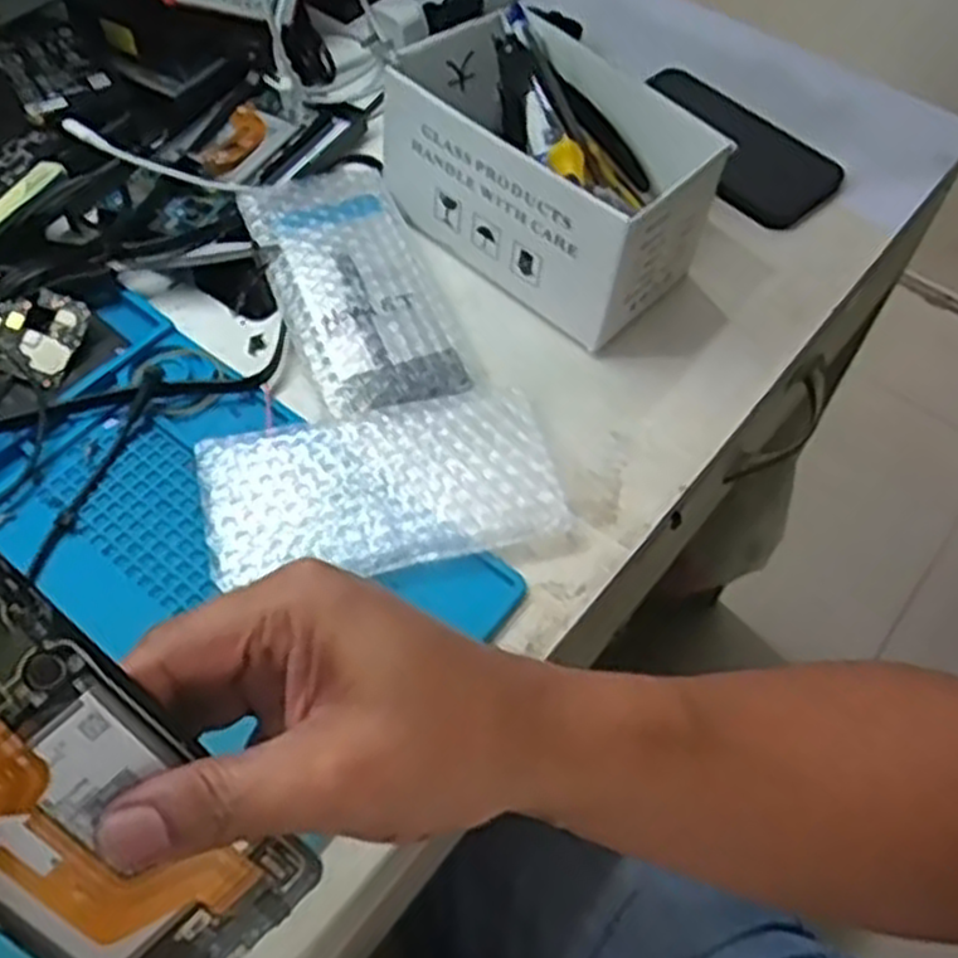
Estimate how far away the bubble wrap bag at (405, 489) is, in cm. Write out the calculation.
Edge pixels: (206, 525), (552, 457)
True size ≈ 17.3 cm
Size in the image = √((552 - 206)² + (525 - 457)²) = 353 px
Focal length ≈ 970 px
Depth = focal length × true size / size in the image = 970 × 17.3 / 353 = 47.5 cm
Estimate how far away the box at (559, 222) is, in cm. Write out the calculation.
Edge pixels: (393, 60), (689, 268)
True size ≈ 21.1 cm
Size in the image = √((689 - 393)² + (268 - 60)²) = 362 px
Depth = focal length × true size / size in the image = 970 × 21.1 / 362 = 56.5 cm
